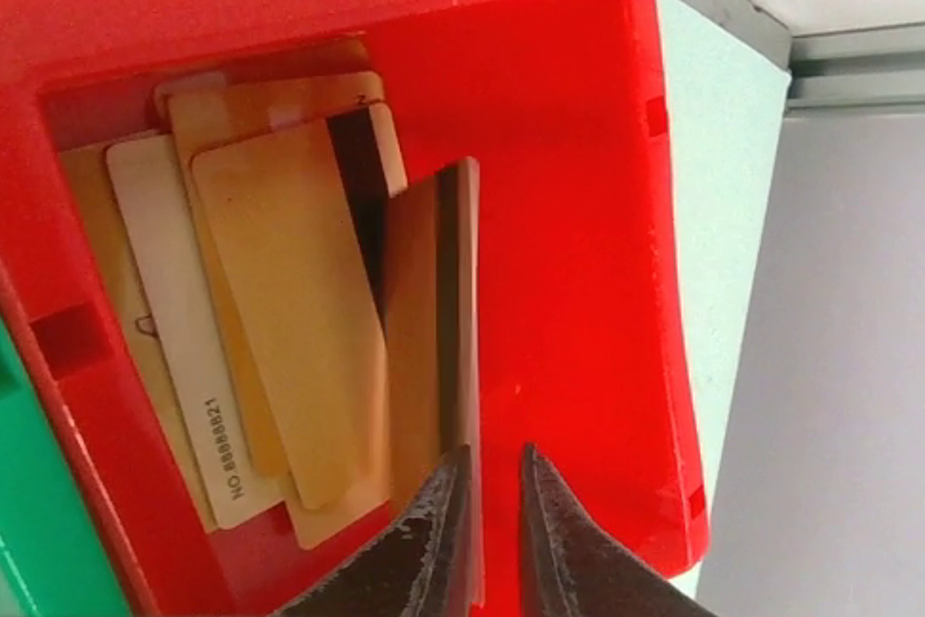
Query: Suppose you stand behind the camera facing the same way. Which shoulder, left or right, is the tan card at pixel column 143, row 172 closer to? Return JSON.
Result: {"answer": "left"}
Query: Would turning the camera to the right make the tan-orange credit card at pixel column 99, row 202 drift toward the edge of the frame? Return JSON.
Result: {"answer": "yes"}
Query: Which half of the picture would contain the tan-orange credit card at pixel column 99, row 202, left or right, after a flip that keeps the left and right edges where they are? Return JSON.
Result: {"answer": "left"}
